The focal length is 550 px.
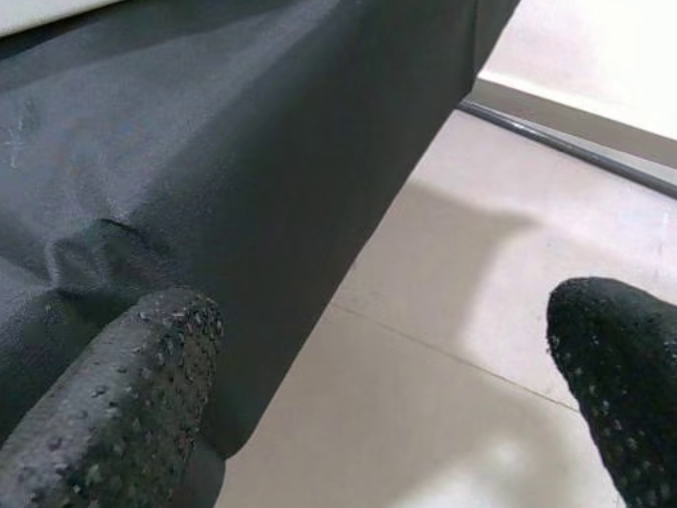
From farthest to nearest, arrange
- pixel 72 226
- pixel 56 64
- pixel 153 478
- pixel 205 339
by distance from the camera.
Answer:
pixel 56 64 > pixel 72 226 > pixel 205 339 > pixel 153 478

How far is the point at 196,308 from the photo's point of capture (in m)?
0.091

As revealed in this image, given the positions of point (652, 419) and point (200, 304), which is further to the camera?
point (200, 304)

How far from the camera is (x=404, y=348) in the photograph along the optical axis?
2.848 feet

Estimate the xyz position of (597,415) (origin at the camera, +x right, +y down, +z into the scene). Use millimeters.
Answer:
(40, 25, 83)

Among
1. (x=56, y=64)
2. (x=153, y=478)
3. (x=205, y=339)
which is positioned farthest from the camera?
(x=56, y=64)

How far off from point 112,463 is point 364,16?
7.17 inches

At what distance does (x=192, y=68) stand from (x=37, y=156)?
0.055 metres

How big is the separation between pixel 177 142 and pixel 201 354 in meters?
0.085

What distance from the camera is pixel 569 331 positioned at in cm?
9.3

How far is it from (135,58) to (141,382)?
0.142m

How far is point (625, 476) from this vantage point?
0.245 ft

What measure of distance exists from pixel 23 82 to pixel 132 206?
0.068m

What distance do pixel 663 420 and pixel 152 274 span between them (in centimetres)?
11.4

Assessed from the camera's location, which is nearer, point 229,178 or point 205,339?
point 205,339

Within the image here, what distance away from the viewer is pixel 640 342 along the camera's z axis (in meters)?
0.075

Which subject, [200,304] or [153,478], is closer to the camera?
[153,478]

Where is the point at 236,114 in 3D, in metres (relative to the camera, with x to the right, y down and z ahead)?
(-0.031, -0.043, 0.163)

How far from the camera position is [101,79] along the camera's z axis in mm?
171

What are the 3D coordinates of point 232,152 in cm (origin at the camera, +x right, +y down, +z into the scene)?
(-3.1, -3.0, 15.6)

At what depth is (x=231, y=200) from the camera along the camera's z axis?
15.5 cm

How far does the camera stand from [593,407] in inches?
3.31

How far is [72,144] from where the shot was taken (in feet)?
0.505
